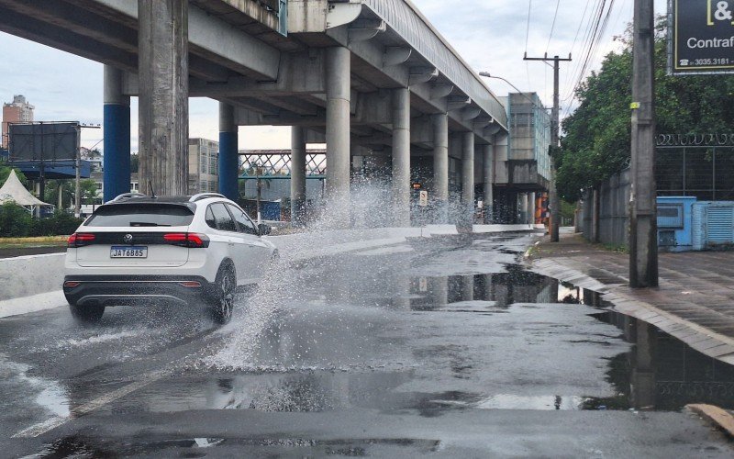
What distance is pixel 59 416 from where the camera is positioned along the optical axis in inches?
224

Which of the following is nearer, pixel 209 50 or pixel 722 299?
pixel 722 299

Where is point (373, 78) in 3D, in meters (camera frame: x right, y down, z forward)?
(0.39, -8.64, 46.38)

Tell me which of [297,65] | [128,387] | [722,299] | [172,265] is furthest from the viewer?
[297,65]

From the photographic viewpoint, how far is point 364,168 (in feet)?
253

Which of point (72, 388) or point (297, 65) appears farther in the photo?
point (297, 65)

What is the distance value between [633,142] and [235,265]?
321 inches

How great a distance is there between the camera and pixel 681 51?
14758mm

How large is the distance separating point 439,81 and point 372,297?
41.3 metres

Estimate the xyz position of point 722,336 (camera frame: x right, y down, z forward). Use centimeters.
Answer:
(402, 121, 916)

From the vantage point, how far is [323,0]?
3441cm

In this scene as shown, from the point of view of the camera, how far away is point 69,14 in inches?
1017

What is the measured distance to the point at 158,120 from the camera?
834 inches

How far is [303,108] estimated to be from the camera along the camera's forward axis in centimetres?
5028

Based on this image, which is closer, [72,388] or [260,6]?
[72,388]

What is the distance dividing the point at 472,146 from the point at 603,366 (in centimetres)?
6718

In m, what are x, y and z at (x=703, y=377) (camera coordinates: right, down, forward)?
(2.92, 1.28, 7.02)

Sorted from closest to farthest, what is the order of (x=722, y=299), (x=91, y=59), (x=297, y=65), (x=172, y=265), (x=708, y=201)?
(x=172, y=265) < (x=722, y=299) < (x=708, y=201) < (x=91, y=59) < (x=297, y=65)

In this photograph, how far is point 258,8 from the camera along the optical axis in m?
31.2

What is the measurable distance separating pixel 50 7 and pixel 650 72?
18.5 m

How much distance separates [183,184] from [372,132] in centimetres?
4365

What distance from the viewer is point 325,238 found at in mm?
32406

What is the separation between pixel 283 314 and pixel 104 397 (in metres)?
5.38
